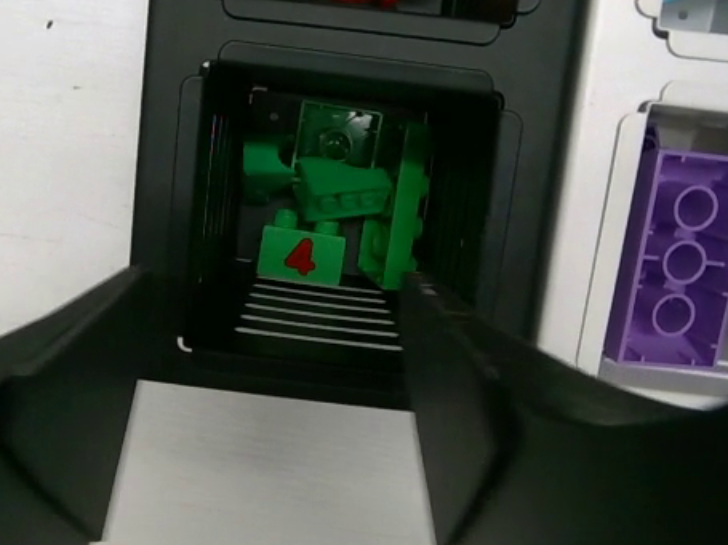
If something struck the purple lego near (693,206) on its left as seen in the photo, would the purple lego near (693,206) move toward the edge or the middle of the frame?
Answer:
the edge
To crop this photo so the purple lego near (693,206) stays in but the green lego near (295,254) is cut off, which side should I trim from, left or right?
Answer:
left
